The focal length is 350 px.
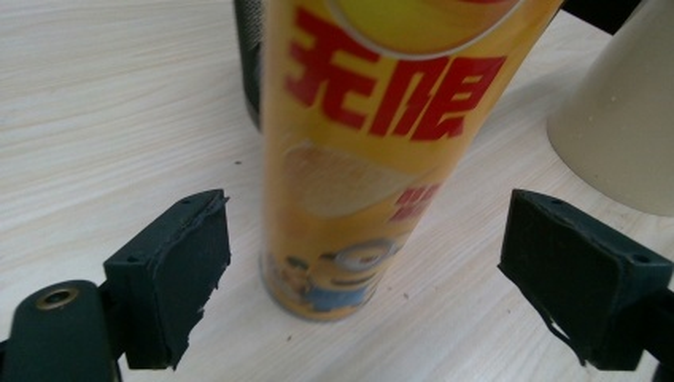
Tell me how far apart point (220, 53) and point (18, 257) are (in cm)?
21.6

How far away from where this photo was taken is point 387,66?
7.0 centimetres

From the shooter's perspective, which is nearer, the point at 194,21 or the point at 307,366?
the point at 307,366

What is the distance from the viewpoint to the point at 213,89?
278 mm

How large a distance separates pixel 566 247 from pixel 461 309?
0.442 ft

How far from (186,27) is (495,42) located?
0.34 meters

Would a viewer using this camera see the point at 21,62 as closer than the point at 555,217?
No

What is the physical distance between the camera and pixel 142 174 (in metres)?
0.22

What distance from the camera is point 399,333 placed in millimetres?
182

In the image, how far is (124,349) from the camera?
67 mm

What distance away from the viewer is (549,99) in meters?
0.36

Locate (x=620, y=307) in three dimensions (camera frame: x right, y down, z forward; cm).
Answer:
(5.3, 2.2, 6.4)

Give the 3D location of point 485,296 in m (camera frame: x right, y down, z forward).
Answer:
(0.088, 0.062, 0.203)

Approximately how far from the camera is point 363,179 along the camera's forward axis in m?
0.10

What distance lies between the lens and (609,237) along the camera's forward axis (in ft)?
0.23

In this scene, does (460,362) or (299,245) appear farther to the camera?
(460,362)

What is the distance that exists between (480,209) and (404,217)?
15.5 centimetres

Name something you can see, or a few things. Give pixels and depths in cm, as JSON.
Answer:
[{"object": "can", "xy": [374, 152], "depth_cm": 8.8}]
